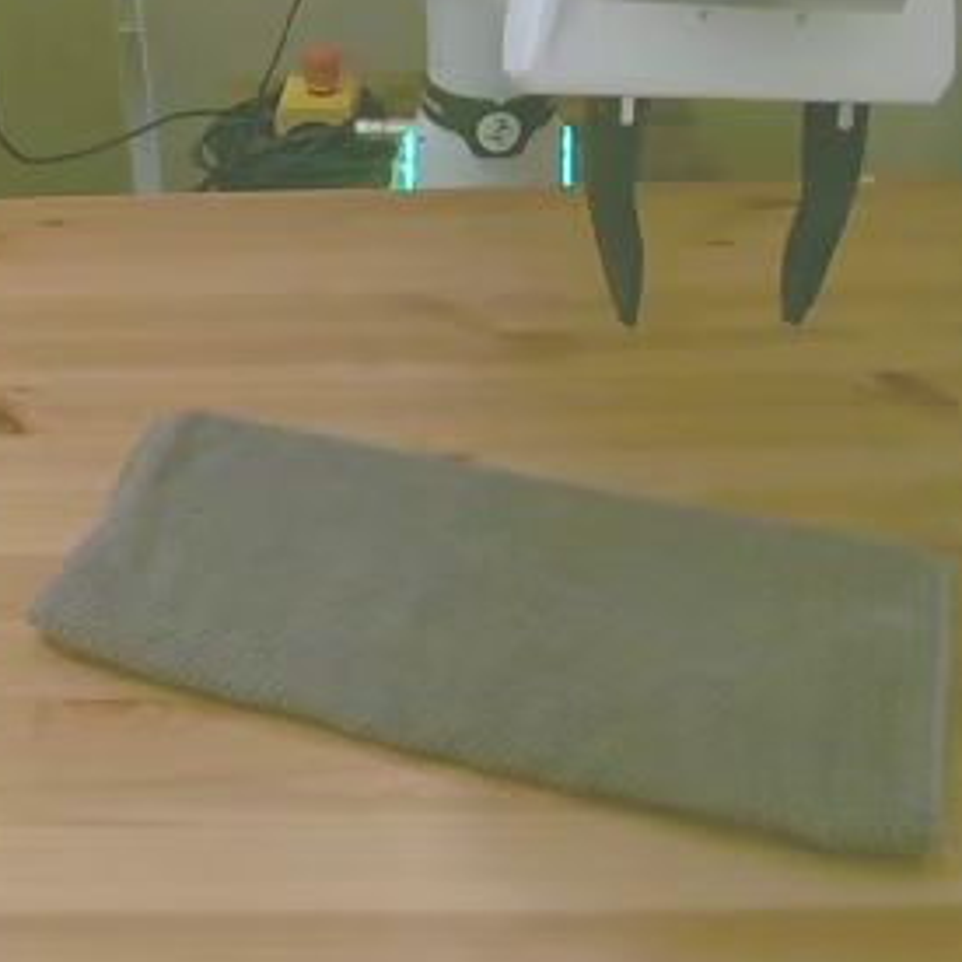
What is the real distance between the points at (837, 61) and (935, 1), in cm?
5.1
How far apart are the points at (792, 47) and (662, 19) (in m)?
0.060
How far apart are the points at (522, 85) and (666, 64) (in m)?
0.060
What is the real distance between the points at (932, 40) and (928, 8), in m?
0.014
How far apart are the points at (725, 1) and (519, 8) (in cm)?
8.6
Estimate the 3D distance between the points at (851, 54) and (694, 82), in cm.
7.3
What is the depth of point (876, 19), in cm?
59.0
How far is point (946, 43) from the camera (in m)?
0.597
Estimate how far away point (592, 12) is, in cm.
56.7
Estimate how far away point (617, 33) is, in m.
0.570
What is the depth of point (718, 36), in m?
0.578
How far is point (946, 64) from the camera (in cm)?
59.8
